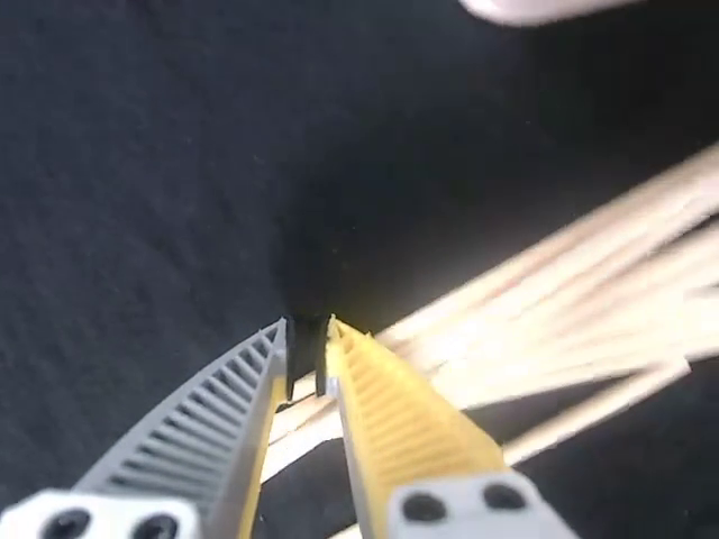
the depth at pixel [39, 116], in centimetres? Just the number.
10.9
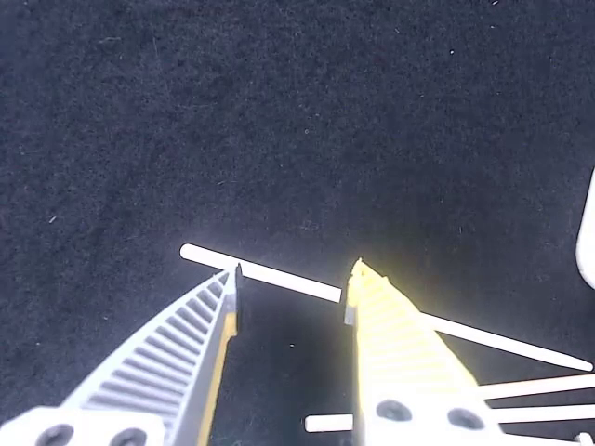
the depth at pixel [74, 200], in centimetres? Just the number.
15.7
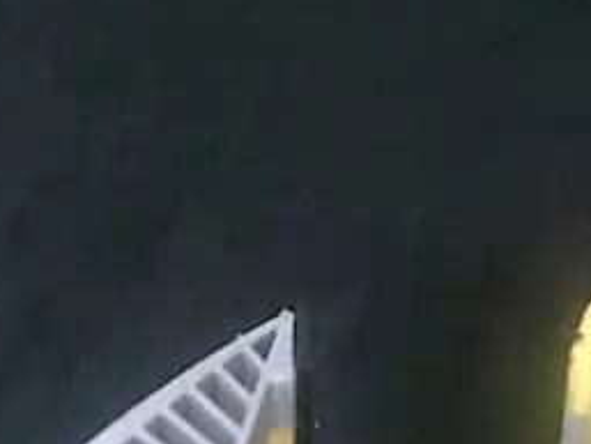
the depth at pixel [571, 212], in centimetres? Just the number.
17.2
